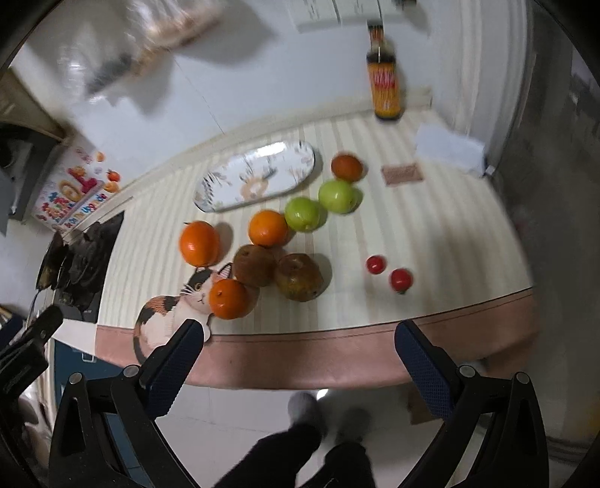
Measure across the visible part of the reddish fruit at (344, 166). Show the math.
Actual size ~ 5.8 cm
Opposite edges: (331, 161), (364, 173)
Size in pixels = sqrt((364 - 331)**2 + (173 - 161)**2) = 35 px
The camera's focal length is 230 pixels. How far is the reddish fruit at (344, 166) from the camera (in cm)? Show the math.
Distance = focal length * actual size / size in pixels = 230 * 5.8 / 35 = 38.1 cm
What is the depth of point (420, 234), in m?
0.316
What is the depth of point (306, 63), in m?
0.370
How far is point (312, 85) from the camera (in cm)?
42.2
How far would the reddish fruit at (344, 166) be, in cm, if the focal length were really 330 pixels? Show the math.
Distance = focal length * actual size / size in pixels = 330 * 5.8 / 35 = 54.7 cm
